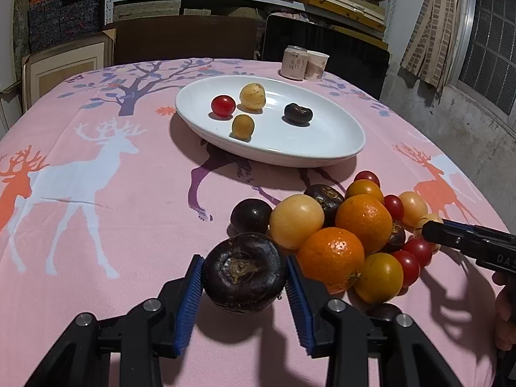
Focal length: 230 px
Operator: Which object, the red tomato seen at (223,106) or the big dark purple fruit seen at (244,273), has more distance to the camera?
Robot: The red tomato
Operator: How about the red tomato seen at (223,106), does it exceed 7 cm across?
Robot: No
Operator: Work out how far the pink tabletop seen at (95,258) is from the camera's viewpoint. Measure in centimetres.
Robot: 13.9 cm
